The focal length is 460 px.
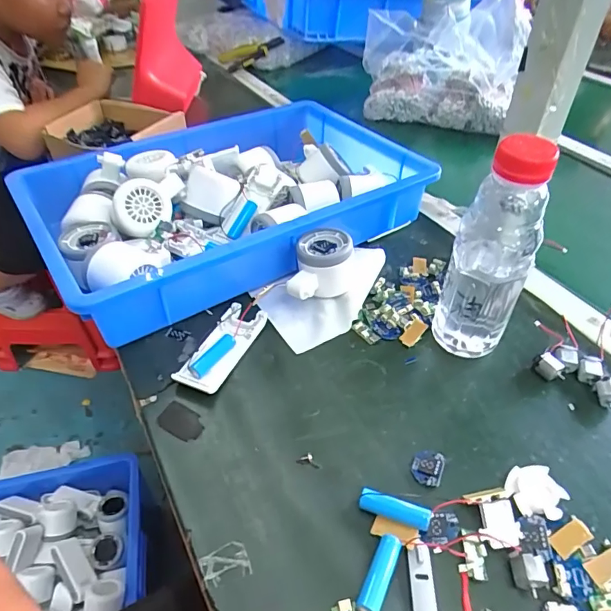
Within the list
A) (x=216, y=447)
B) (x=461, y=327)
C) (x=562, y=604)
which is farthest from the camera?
(x=461, y=327)

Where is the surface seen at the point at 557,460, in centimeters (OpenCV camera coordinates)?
(20.0, 12.3, 35.6)

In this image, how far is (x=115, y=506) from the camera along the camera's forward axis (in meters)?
0.839

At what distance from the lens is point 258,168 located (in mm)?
565

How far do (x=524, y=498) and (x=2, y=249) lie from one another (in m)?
0.969

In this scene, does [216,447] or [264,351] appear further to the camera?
[264,351]

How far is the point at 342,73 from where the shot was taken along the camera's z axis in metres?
1.042

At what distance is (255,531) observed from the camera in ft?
1.033

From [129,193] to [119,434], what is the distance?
92.5cm

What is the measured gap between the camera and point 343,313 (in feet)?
1.550

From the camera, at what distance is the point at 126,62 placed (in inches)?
41.02

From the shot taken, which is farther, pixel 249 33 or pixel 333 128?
pixel 249 33

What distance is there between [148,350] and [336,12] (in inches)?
37.67

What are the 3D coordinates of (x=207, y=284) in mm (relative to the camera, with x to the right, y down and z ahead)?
(-94, -20, 440)

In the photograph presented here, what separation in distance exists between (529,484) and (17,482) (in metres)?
0.917

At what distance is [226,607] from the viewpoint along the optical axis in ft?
0.933

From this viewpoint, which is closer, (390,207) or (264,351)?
(264,351)

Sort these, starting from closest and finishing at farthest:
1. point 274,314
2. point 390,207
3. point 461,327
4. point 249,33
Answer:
1. point 461,327
2. point 274,314
3. point 390,207
4. point 249,33

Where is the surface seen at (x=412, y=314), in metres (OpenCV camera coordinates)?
(0.110, 0.009, 0.466)

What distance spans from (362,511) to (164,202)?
358 mm

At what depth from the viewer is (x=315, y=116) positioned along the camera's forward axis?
691 mm

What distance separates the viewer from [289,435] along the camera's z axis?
1.214 feet

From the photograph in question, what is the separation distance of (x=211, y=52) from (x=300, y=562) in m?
1.155
